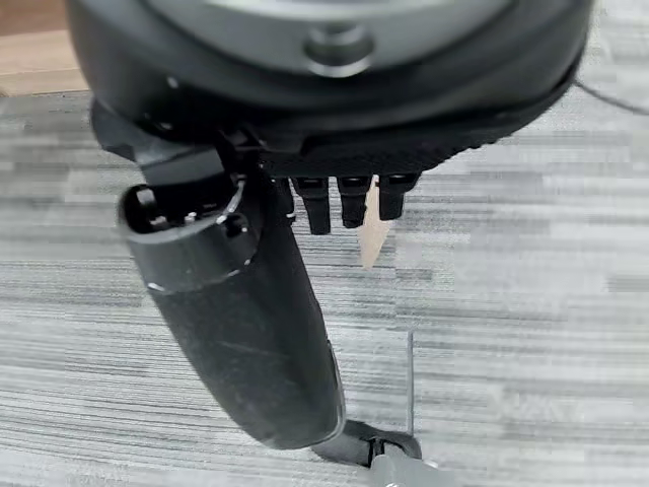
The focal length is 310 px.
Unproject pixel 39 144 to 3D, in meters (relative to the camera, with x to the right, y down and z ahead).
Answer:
(-0.730, -0.278, 0.773)

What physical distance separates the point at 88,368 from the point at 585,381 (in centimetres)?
98.6

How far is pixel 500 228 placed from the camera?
63.8cm

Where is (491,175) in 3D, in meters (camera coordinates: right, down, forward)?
(0.361, -0.170, 0.664)

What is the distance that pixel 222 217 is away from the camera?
0.062 m

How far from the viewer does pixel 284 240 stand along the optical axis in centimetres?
7.4

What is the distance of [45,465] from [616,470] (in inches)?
43.18

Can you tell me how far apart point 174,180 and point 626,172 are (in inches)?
35.30

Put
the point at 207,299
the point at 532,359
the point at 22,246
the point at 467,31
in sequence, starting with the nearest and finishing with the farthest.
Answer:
the point at 467,31 → the point at 207,299 → the point at 532,359 → the point at 22,246

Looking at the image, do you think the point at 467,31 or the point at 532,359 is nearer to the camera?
the point at 467,31

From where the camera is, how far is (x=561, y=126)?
0.673 m

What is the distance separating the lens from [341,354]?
1.981 ft

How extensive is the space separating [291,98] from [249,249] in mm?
31

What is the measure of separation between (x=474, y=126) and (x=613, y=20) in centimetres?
107.3

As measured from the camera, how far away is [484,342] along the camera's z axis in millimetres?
589

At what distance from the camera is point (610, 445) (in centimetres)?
53.5

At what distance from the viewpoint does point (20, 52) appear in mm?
716

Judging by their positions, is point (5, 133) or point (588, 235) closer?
point (588, 235)

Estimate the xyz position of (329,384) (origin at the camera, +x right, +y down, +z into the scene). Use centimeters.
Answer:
(0.1, 4.1, 9.7)

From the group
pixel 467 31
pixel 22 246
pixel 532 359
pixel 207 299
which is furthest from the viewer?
pixel 22 246

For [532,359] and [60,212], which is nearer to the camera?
[532,359]

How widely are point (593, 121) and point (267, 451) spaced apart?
973mm

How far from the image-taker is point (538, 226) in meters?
0.633
